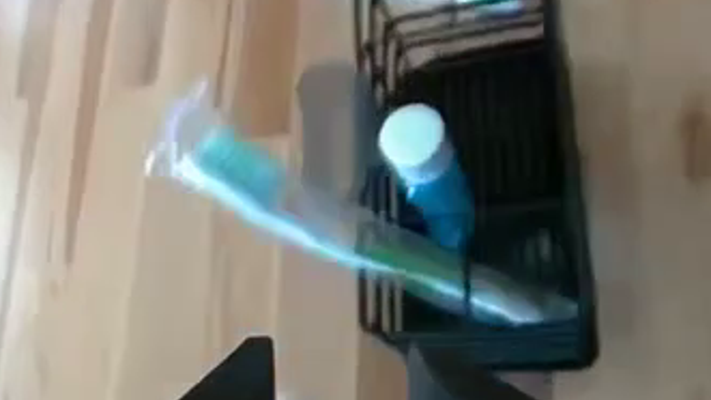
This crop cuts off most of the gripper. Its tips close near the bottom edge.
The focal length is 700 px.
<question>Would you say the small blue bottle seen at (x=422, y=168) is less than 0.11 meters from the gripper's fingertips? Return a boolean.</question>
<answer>False</answer>
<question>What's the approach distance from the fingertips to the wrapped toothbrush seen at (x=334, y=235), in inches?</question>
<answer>Roughly 4.7 inches ahead of the tips.</answer>
